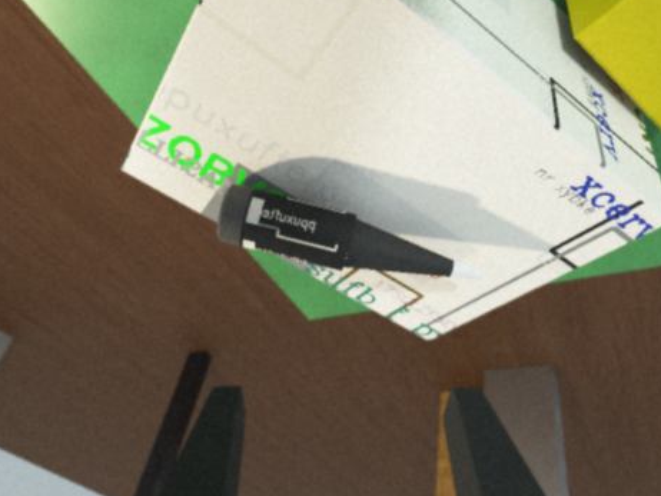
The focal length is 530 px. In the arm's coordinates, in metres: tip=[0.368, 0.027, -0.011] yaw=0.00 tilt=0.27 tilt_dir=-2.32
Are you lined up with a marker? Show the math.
Marker: at (324, 236)
Where the gripper would land: (382, 178)
Gap right in the image: about -0.015 m
Gap up in the image: about -0.012 m
Image right, in the arm's axes = (cos(yaw), sin(yaw)) = (cos(0.00), sin(0.00)) = (1.000, 0.000)
Image up, in the arm's axes = (-sin(yaw), cos(yaw)) = (0.000, 1.000)
Move = gap right * image right + gap up * image up = -0.015 * (1.000, 0.000) + (-0.012) * (0.000, 1.000) = (-0.015, -0.012) m
Target = tip + move = (0.368, 0.027) + (-0.015, -0.012) = (0.353, 0.015) m
Distance to move = sqrt((-0.015)^2 + (-0.012)^2) = 0.019 m
Lined up (within 0.02 m)? 0.019 < 0.02, so yes
